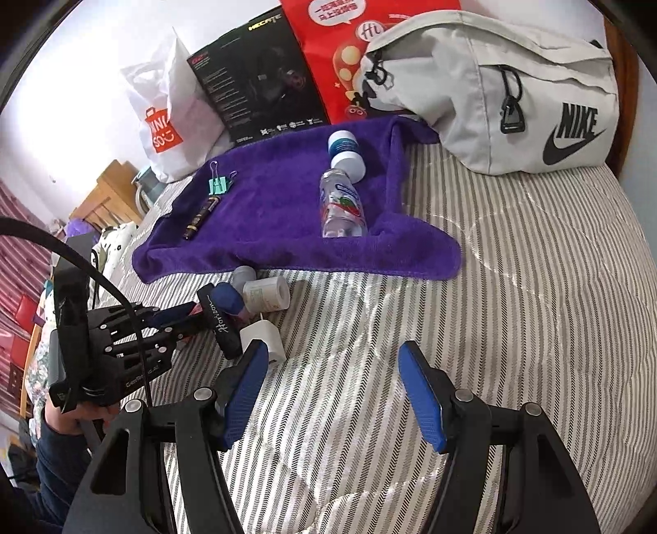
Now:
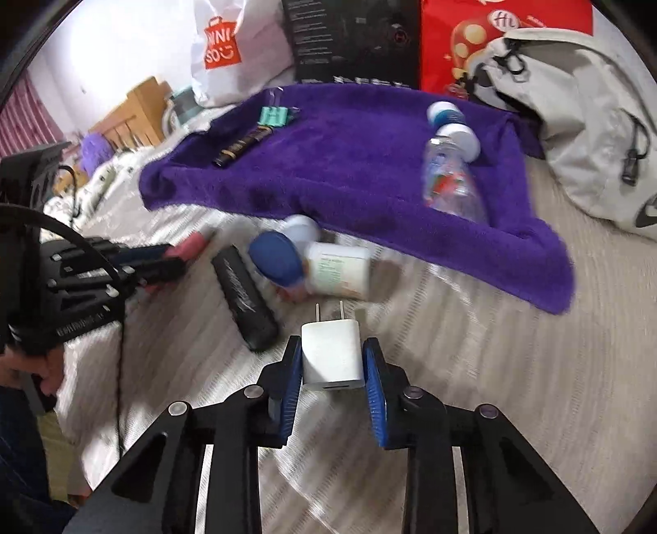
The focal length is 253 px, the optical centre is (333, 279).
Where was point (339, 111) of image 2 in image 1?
[265, 165]
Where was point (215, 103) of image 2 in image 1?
[174, 178]
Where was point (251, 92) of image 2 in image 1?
[199, 163]
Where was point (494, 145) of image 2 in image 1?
[386, 152]
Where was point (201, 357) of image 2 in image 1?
[201, 373]
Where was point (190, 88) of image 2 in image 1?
[150, 170]
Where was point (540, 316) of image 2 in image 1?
[426, 285]
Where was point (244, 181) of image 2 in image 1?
[202, 252]
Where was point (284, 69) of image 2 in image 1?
[219, 135]
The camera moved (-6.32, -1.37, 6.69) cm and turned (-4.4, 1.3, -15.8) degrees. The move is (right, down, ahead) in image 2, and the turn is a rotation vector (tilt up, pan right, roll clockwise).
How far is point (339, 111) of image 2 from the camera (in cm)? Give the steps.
In image 1: (265, 165)
Lens distortion: too large to triangulate
Depth by eye: about 26.2 cm
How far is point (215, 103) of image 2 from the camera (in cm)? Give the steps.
In image 1: (174, 178)
Lens distortion: too large to triangulate
Depth by eye: about 37.0 cm
